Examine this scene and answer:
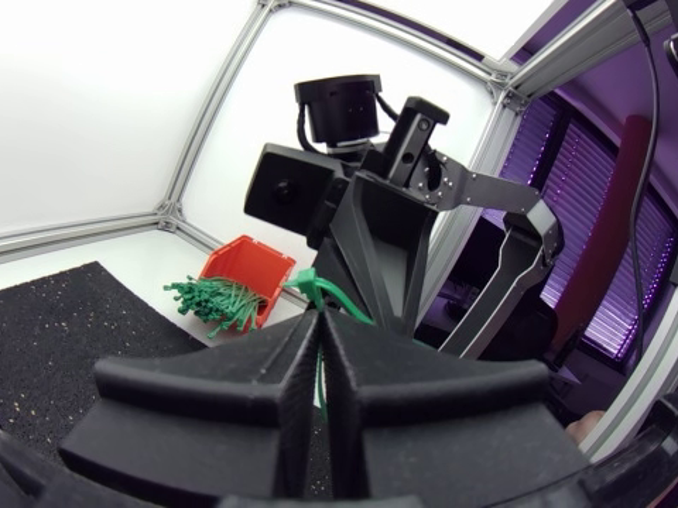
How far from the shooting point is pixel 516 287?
15.03 inches

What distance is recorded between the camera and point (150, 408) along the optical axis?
39mm

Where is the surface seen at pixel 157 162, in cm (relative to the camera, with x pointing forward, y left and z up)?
(71.1, 47.0, 23.1)

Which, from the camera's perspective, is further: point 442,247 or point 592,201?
point 592,201

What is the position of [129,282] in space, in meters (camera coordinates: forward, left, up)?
(0.520, 0.400, -0.063)

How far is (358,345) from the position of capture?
0.229 ft

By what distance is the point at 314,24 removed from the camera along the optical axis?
2.298 ft

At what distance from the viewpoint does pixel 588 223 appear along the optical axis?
6.953 ft

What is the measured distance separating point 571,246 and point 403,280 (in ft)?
9.15

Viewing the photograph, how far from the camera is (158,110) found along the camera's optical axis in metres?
0.61

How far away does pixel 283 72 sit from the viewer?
2.427 feet

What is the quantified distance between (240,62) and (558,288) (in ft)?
8.92

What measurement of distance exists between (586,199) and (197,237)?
2.82 m

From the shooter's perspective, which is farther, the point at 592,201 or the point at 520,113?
the point at 592,201

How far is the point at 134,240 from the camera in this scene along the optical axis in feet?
2.20

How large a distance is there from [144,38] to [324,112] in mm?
528

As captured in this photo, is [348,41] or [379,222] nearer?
[379,222]

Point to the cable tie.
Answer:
(318, 285)
